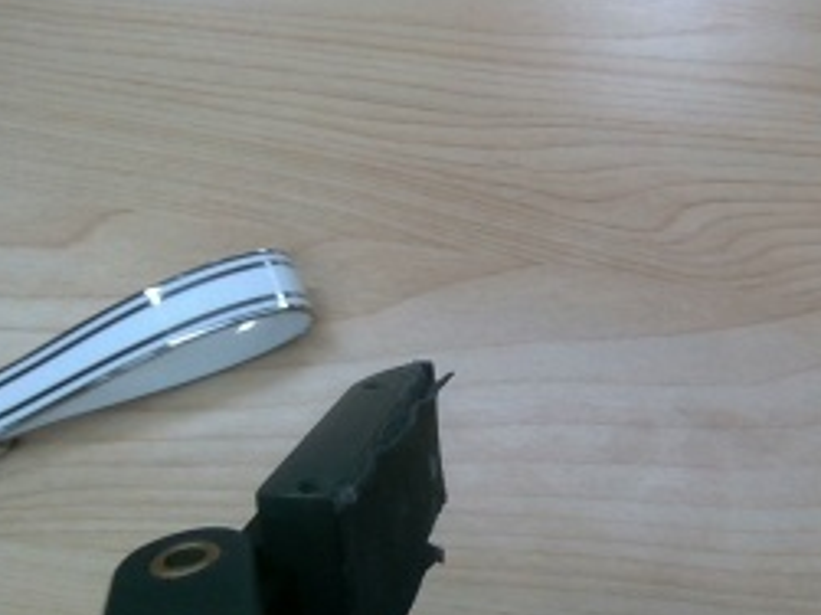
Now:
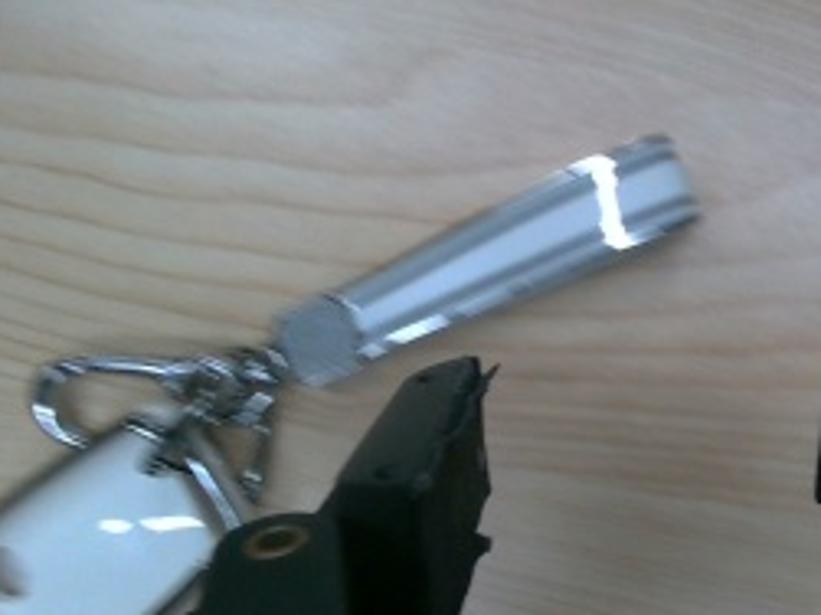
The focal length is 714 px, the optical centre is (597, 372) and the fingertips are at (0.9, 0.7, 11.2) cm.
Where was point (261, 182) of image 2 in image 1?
out of view
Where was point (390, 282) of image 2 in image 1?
[26, 367]
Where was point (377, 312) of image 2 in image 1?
[10, 394]
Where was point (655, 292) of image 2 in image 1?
[290, 386]
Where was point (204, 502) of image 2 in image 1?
out of view
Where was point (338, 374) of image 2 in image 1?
out of view
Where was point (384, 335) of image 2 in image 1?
[14, 415]
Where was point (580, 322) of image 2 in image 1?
[214, 413]
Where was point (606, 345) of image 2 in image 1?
[239, 432]
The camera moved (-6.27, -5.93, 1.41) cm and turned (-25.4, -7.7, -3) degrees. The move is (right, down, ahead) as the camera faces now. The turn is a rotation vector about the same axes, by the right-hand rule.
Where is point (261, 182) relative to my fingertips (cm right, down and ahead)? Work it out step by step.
In image 1: out of view, so can't triangulate
Estimated depth ≈ 15.2 cm
Right of the camera = (x - centre x) · depth / focal length = (261 - 597) · 15.2 / 714 = -7.2 cm
Down from the camera = (y - centre y) · depth / focal length = (182 - 372) · 15.2 / 714 = -4.0 cm
From the fingertips = (right, down, depth) - fingertips = (-7.2, -4.0, 15.2) - (0.9, 0.7, 11.2) = (-8.1, -4.7, 4.0) cm
Would the fingertips close on that exact spot? no
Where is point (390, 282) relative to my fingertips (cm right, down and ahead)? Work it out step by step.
In image 1: (26, 367)
Lens distortion: small
With the camera's turn undone = (26, 367) rotated by (25.4, 7.7, 3) degrees = (126, 14)
Shift in y = 14 - 282 = -268 px
Pixels from centre = 14 - 372 = -358 px
Depth = (focal length · move down - pixels from centre · move ahead) / shift = (714 · (-5.93) - (-358) · 1.41) / (-268) = (-4234.02 - (-504.78)) / (-268) = -3729.24 / (-268) = 13.9 cm
Right of the camera = (x - centre x) · depth / focal length = (390 - 597) · 13.9 / 714 = -4.0 cm
Down from the camera = (y - centre y) · depth / focal length = (282 - 372) · 13.9 / 714 = -1.8 cm
From the fingertips = (right, down, depth) - fingertips = (-4.0, -1.8, 13.9) - (0.9, 0.7, 11.2) = (-4.9, -2.5, 2.7) cm
Would the fingertips close on that exact spot? no
